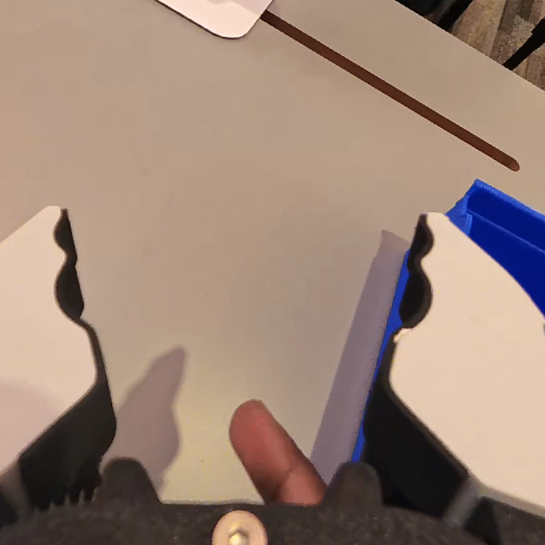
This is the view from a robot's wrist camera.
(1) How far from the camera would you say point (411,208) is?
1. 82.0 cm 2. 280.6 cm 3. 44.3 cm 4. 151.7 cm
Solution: 3
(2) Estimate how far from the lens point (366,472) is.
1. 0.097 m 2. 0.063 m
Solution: 2
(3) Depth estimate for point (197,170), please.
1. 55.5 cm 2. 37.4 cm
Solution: 2
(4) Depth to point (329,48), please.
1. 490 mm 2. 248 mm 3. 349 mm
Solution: 1
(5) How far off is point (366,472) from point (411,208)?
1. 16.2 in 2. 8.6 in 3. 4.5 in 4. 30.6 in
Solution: 1
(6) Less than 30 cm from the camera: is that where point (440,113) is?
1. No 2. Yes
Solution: 1
